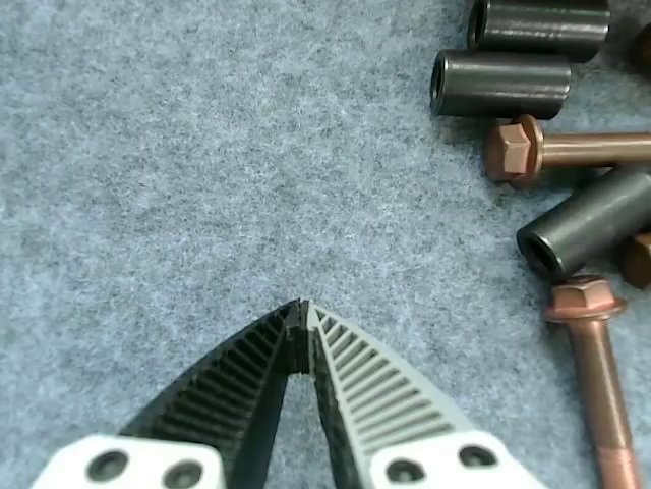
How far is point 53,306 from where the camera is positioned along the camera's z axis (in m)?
0.127

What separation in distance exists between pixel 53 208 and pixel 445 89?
0.111 metres

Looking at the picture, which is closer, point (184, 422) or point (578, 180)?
point (184, 422)

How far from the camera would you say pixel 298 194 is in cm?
13.0

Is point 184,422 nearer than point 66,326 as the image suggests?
Yes

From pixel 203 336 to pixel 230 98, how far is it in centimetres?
6.7

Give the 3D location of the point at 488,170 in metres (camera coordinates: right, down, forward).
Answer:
(0.047, -0.019, 0.128)

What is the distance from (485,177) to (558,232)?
0.025 metres

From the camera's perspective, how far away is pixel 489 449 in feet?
0.248

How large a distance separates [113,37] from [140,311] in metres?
0.077

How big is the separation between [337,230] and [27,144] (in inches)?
3.52

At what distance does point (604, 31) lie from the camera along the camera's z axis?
0.120m

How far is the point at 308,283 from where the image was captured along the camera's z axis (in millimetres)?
128

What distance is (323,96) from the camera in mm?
131

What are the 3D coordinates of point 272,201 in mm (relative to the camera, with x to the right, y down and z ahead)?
(-13, -10, 129)

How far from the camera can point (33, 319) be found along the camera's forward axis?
0.126 metres

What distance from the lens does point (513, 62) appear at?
0.120 m

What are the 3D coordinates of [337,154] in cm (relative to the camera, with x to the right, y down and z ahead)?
(0.5, -2.4, 13.0)

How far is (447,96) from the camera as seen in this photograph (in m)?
0.121

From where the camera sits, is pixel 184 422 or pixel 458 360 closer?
pixel 184 422

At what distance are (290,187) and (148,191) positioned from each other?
1.56 inches
